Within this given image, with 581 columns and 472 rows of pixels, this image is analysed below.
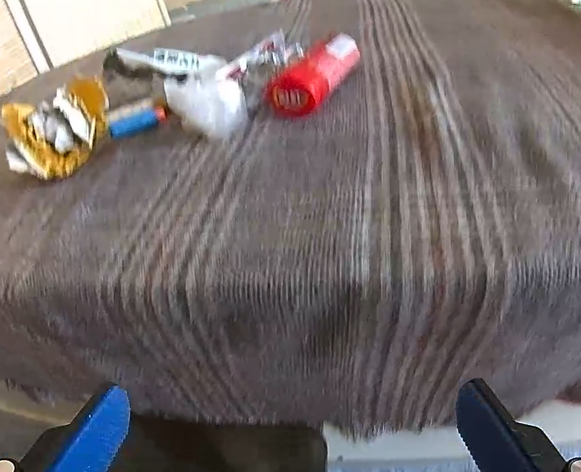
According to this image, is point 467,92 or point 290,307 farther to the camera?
point 467,92

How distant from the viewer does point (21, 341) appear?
0.22m

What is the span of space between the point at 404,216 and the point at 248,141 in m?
0.11

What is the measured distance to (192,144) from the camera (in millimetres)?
251

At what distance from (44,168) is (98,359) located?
14.6 centimetres

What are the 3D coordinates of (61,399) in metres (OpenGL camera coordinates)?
(-0.205, -0.142, -0.301)

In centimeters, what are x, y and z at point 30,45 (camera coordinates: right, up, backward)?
(-56.1, 43.2, -68.6)

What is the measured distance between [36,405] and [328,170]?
582mm

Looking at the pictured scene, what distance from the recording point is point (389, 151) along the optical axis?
206 millimetres

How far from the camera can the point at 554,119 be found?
204mm

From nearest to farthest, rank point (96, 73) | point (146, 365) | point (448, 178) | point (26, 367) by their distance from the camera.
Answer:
point (448, 178), point (146, 365), point (26, 367), point (96, 73)

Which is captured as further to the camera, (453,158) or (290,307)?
(453,158)

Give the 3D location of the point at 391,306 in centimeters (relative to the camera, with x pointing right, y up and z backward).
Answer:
(3.9, -2.7, -15.3)

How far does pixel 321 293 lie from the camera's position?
0.16 meters

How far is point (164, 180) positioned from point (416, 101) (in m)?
0.16

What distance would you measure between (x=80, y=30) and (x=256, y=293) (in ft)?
3.17

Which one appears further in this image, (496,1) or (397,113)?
(496,1)

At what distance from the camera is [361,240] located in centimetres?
16.4

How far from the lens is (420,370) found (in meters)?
0.19

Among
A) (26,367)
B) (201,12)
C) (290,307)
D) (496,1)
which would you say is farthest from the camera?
(201,12)

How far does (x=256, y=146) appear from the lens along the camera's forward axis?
0.23 m

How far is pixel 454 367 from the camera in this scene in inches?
7.26
